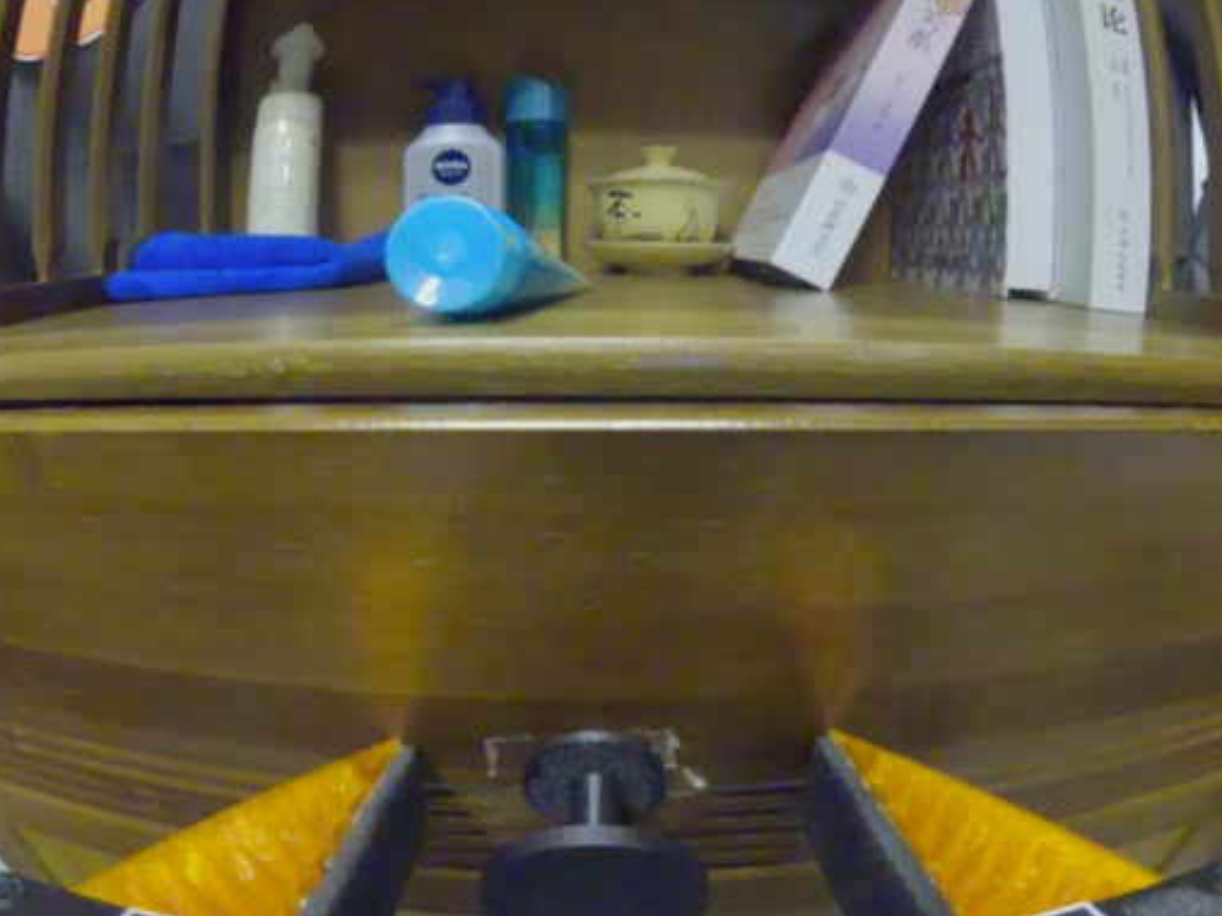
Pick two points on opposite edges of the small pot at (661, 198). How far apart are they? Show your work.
Physical size ≈ 7.3 cm
Edges: (589, 192), (719, 192)
Size in pixels = 719 − 589 = 130 px
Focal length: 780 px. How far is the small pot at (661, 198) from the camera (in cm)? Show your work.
Depth = focal length × physical size / size in pixels = 780 × 7.3 / 130 = 43.8 cm
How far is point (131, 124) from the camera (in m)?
0.34
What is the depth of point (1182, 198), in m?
0.28
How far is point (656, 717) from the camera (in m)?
0.14
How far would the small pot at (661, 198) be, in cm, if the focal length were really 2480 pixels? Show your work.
Depth = focal length × physical size / size in pixels = 2480 × 7.3 / 130 = 139.3 cm
